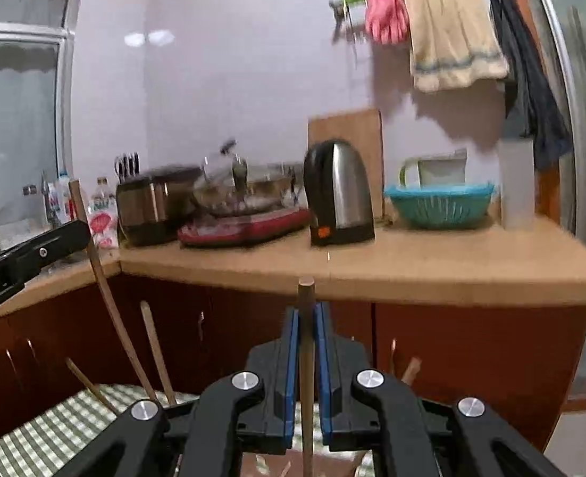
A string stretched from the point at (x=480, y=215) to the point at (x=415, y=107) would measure 41.8cm.
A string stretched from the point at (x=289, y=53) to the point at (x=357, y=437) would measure 123.6cm.
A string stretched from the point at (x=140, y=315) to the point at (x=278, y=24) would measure 113.8cm.
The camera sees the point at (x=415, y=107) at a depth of 90.3cm.
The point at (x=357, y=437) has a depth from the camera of 6.4cm.
